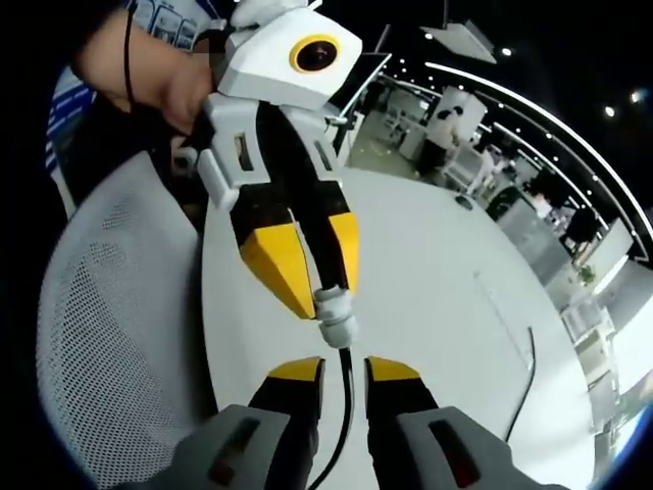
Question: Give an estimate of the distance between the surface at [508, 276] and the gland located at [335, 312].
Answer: 29.3 in.

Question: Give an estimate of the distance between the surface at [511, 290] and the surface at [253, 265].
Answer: 28.5 in.

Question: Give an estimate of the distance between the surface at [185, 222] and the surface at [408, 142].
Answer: 166.1 in.

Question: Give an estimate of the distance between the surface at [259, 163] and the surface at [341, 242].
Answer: 2.3 in.

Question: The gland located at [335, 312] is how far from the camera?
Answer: 4.0 in.

